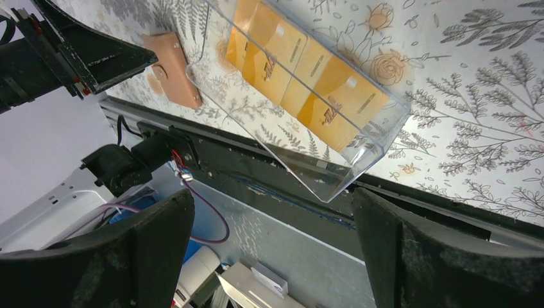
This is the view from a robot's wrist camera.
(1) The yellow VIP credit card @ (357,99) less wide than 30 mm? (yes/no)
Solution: no
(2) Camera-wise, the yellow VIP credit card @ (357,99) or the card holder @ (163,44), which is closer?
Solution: the yellow VIP credit card
